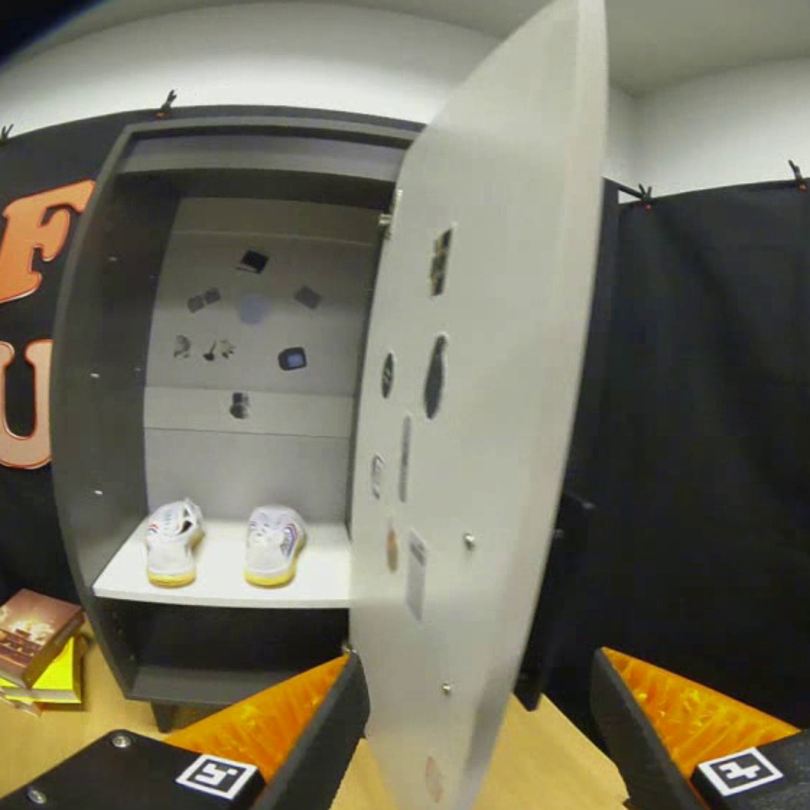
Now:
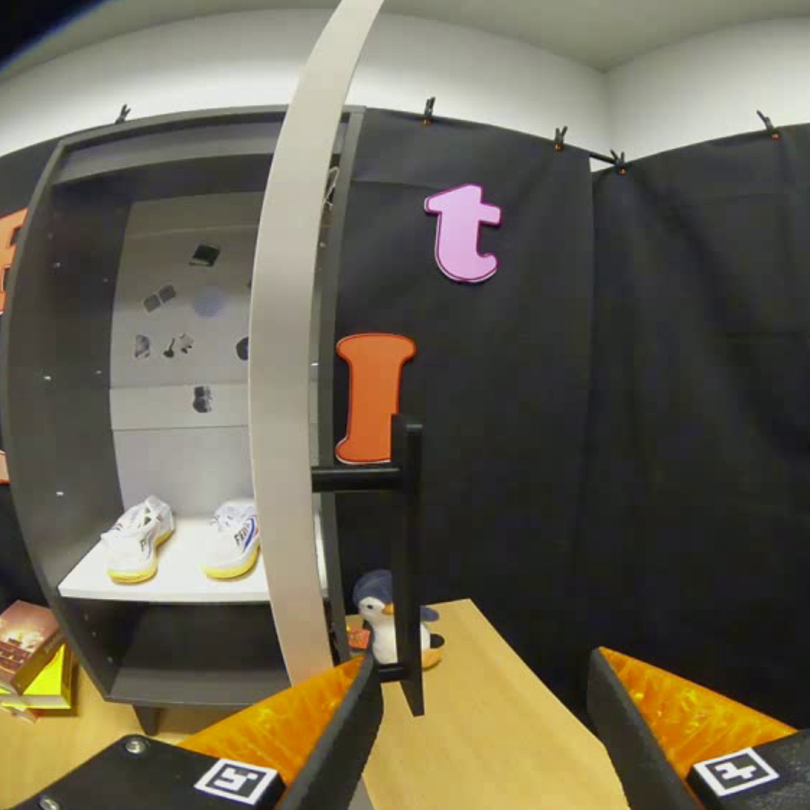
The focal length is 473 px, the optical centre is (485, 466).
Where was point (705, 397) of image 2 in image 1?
[707, 435]
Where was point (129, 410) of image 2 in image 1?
[163, 409]
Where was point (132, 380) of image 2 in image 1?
[168, 379]
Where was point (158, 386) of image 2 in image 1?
[195, 388]
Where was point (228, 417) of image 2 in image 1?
[265, 425]
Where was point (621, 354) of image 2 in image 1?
[630, 386]
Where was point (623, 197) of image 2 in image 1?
[646, 233]
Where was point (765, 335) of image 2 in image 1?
[770, 382]
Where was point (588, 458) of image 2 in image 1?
[588, 482]
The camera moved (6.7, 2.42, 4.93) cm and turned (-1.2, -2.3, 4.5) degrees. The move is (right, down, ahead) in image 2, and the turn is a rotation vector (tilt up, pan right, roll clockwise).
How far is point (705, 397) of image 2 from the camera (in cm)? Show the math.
Same point in image 1: (707, 435)
Lens distortion: too large to triangulate
Estimated depth ≈ 89.7 cm
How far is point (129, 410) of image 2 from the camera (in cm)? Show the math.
Same point in image 1: (163, 409)
Lens distortion: too large to triangulate
Estimated depth ≈ 57.1 cm
